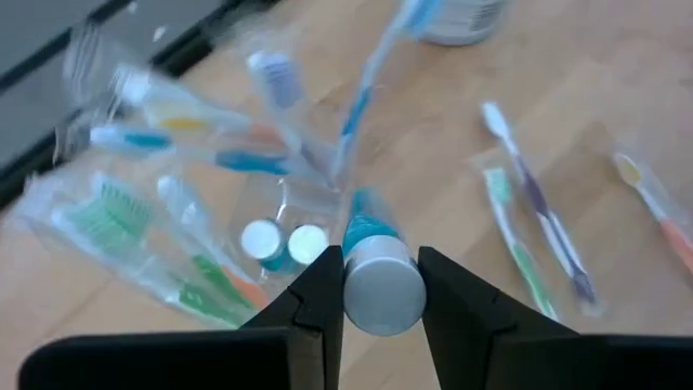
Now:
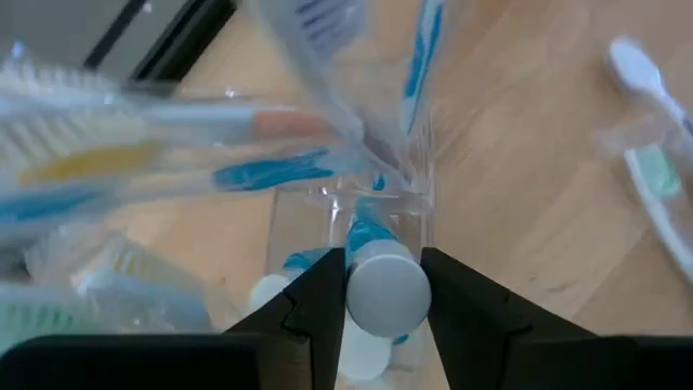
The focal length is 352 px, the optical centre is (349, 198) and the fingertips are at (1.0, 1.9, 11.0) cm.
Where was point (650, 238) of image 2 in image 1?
[494, 227]
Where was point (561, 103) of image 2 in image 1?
[452, 135]
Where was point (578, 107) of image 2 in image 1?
[461, 139]
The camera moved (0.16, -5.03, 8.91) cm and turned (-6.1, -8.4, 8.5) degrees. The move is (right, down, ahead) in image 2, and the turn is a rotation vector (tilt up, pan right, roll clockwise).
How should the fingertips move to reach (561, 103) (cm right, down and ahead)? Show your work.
In image 1: (452, 135)
Lens distortion: small
With the camera's turn undone = (452, 135) rotated by (6.1, 8.4, -8.5) degrees = (500, 71)
Shift in x = 500 - 561 = -61 px
Pixels from centre = 500 - 349 = 151 px
Depth = (focal length * move right - pixels from centre * move ahead) / shift = (352 * 0.16 - 151 * 8.91) / (-61) = (56.32 - 1345.41) / (-61) = -1289.09 / (-61) = 21.1 cm
Right of the camera ≈ 12.9 cm
Down from the camera ≈ -5.8 cm
From the fingertips = (right, down, depth) - fingertips = (12.9, -5.8, 21.1) - (1.0, 1.9, 11.0) = (11.9, -7.7, 10.1) cm
Would closing now pinch that exact spot? no
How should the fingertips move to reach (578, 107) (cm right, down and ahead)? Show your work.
In image 1: (461, 139)
Lens distortion: small
With the camera's turn undone = (461, 139) rotated by (6.1, 8.4, -8.5) degrees = (511, 73)
Shift in x = 511 - 578 = -67 px
Pixels from centre = 511 - 349 = 162 px
Depth = (focal length * move right - pixels from centre * move ahead) / shift = (352 * 0.16 - 162 * 8.91) / (-67) = (56.32 - 1443.42) / (-67) = -1387.1 / (-67) = 20.7 cm
Right of the camera ≈ 13.7 cm
Down from the camera ≈ -5.4 cm
From the fingertips = (right, down, depth) - fingertips = (13.7, -5.4, 20.7) - (1.0, 1.9, 11.0) = (12.7, -7.3, 9.7) cm
Would closing now pinch that exact spot? no
